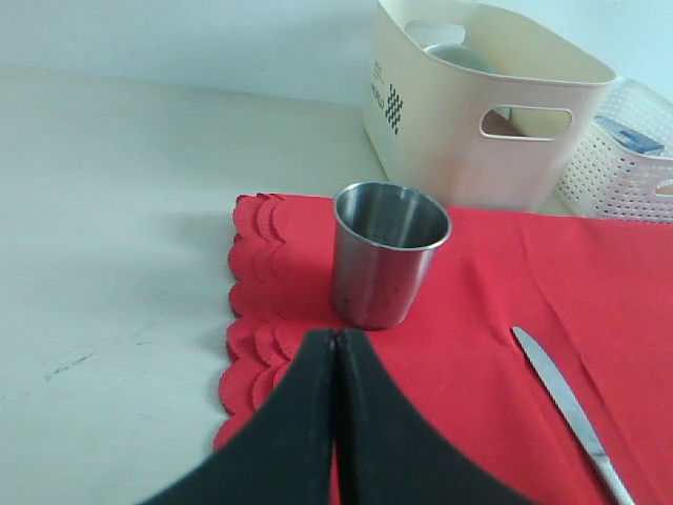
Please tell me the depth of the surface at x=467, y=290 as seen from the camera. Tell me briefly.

Roughly 15.7 in from the viewpoint.

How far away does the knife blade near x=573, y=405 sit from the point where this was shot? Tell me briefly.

Depth: 12.9 in.

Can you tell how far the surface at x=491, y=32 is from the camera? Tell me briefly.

I'd estimate 23.2 in.

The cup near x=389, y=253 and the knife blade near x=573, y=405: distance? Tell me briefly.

Roughly 6.1 in in a straight line.

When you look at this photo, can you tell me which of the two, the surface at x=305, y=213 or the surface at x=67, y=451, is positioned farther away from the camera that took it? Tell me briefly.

The surface at x=305, y=213.

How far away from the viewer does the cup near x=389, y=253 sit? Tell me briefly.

Its depth is about 11.7 in.

